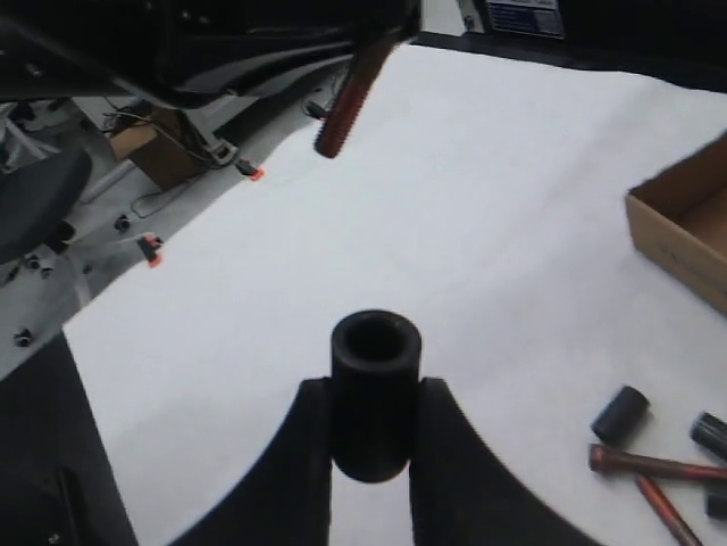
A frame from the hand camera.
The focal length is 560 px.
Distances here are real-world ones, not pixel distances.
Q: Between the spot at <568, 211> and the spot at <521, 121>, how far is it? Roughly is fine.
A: distance from the spot at <521, 121> to the spot at <568, 211> is roughly 15 cm
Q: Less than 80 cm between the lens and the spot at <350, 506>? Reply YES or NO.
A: YES
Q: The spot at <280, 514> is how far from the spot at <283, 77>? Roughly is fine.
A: The distance of the spot at <283, 77> from the spot at <280, 514> is about 12 cm.
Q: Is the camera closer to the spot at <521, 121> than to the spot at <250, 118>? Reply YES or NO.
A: YES
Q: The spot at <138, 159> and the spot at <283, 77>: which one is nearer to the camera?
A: Between the spot at <138, 159> and the spot at <283, 77>, the lens is nearest to the spot at <283, 77>.
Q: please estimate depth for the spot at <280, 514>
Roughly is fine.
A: The z-distance from the camera to the spot at <280, 514> is 7 cm.
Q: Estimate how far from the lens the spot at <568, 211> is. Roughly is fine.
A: The spot at <568, 211> has a depth from the camera of 48 cm.
